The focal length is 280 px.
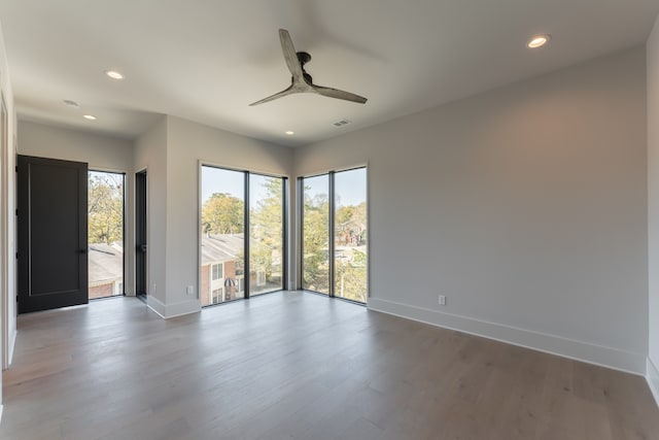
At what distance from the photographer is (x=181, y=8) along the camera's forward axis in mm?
2041

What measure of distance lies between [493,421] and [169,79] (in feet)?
13.8

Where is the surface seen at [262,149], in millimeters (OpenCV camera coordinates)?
(-1270, -1319, 5324)

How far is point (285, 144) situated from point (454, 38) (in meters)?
3.79

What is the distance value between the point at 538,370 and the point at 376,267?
227cm

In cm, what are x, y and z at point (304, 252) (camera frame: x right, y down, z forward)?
(-52, 68, 584)

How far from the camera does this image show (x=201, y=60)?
2.69 m

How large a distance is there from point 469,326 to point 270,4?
383 centimetres

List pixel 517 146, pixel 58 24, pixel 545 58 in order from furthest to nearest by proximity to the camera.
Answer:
pixel 517 146 > pixel 545 58 > pixel 58 24

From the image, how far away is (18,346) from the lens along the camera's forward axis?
3.04 meters

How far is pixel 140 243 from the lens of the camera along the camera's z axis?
5.22m

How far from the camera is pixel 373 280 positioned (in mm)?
4449

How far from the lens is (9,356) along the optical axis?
2744 mm

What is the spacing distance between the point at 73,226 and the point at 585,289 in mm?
6823

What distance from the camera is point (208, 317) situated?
4.04 m

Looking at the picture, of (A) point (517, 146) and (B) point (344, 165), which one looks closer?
(A) point (517, 146)

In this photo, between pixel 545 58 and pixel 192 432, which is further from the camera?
pixel 545 58

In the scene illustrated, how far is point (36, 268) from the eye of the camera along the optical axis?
420 centimetres

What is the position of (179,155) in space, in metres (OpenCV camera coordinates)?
(-2.22, -0.96, 4.19)

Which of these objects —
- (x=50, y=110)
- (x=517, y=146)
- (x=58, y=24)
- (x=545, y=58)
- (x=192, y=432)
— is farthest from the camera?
(x=50, y=110)

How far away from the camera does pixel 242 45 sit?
8.15 ft

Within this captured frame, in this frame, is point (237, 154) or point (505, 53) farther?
point (237, 154)

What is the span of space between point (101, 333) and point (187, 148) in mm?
2673
